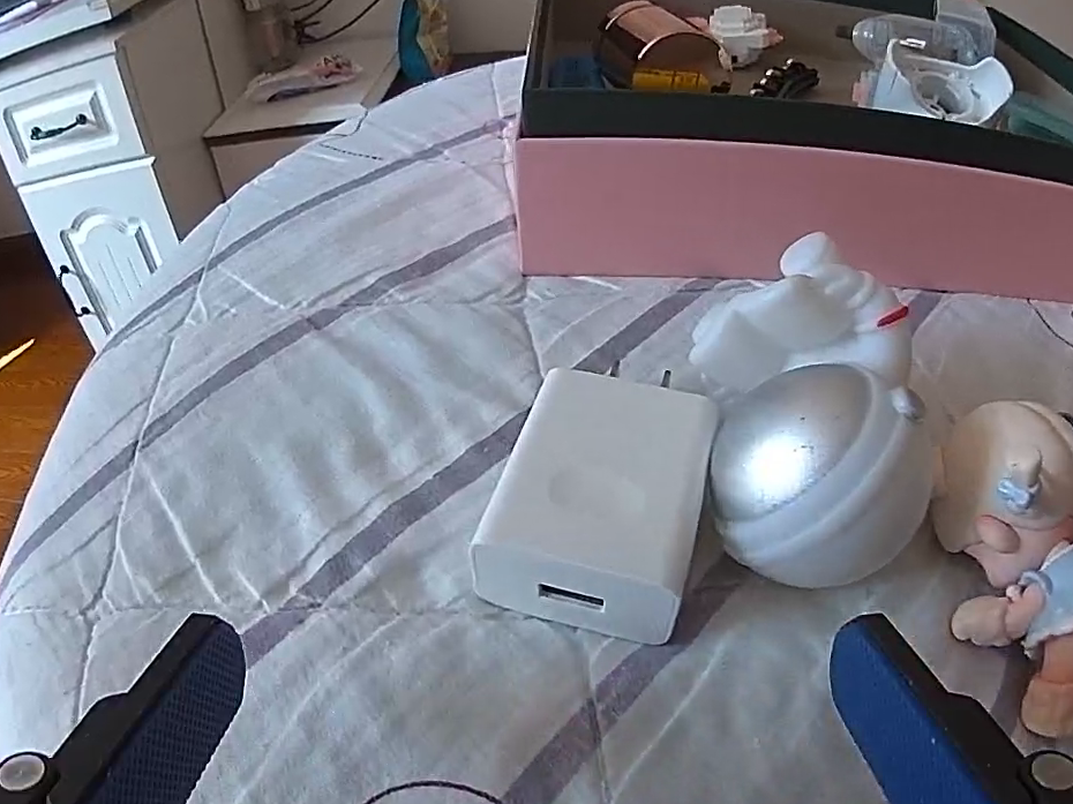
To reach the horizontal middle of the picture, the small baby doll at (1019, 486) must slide left.
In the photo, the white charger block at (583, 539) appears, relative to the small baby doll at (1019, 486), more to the left.
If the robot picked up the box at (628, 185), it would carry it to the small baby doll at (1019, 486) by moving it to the right in the frame.
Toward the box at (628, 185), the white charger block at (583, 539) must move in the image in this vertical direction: up.
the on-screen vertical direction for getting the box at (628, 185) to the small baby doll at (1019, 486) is down
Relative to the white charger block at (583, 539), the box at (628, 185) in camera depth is farther.
